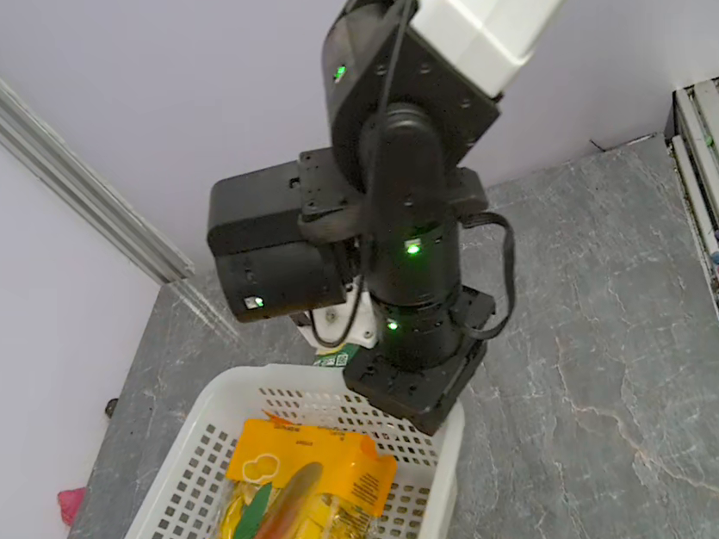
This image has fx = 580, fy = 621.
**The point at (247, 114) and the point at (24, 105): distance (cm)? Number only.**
25.2

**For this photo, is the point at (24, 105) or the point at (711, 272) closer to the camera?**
point at (711, 272)

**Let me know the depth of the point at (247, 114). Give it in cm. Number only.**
73.6

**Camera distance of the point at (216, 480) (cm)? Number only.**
51.6

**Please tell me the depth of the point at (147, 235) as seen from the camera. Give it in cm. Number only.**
86.1

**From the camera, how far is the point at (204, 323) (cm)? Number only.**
80.4

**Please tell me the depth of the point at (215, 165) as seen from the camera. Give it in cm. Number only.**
78.7

